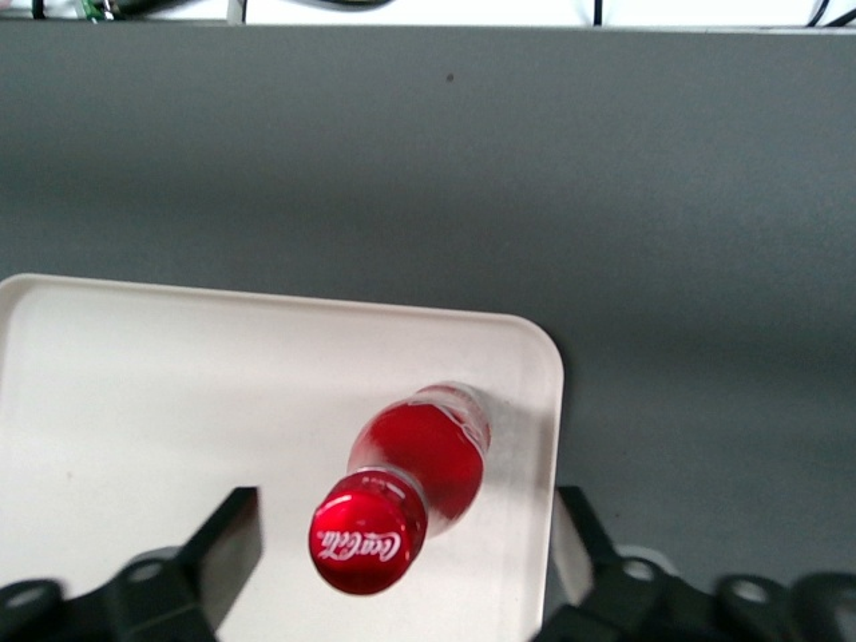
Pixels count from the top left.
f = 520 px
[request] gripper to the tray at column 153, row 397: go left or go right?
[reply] left
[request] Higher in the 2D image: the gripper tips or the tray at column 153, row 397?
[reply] the tray at column 153, row 397
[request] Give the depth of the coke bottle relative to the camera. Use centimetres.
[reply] 14.7 centimeters
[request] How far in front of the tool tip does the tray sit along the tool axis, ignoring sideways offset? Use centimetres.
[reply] 17.1 centimeters
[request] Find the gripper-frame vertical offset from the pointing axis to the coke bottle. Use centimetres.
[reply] up: 0.8 centimeters
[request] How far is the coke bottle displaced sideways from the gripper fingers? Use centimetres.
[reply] right: 0.3 centimeters
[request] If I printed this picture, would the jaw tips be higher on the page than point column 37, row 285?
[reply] no
